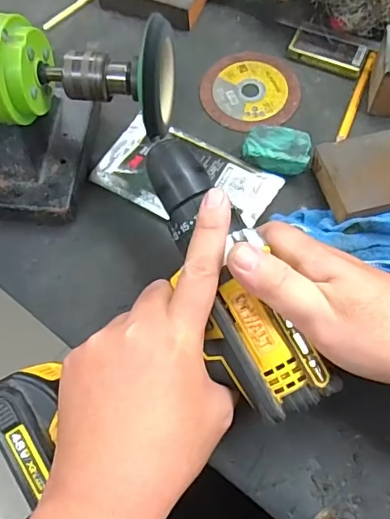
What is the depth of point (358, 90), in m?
0.439
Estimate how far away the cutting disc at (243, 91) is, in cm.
45.1
